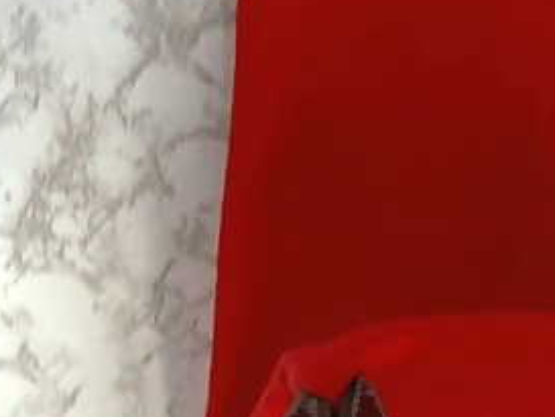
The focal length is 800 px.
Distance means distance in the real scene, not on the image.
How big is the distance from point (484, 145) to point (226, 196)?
8.3cm

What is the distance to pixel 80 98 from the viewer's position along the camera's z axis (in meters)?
0.229

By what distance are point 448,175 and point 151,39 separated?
9.8 centimetres

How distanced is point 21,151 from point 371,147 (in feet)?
0.329

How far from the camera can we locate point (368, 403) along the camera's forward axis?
0.124 metres

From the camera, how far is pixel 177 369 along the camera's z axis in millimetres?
259

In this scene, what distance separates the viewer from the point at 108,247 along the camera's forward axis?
0.797ft

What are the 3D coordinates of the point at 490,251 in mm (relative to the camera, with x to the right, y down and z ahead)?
(72, 14, 263)

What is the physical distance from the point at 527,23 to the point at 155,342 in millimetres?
151

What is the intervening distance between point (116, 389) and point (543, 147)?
0.521 ft

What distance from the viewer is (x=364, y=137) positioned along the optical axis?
0.243 m

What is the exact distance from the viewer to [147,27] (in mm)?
228

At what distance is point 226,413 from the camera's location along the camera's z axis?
0.260 meters

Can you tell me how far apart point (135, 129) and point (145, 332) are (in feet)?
0.210

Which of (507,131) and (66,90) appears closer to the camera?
(66,90)

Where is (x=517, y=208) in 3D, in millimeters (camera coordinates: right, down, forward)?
(80, 0, 260)

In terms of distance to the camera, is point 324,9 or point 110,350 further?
point 110,350

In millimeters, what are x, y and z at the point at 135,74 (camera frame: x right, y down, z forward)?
(-39, -37, 230)

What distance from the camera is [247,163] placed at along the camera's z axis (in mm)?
239

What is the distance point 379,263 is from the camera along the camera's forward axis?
0.255 meters
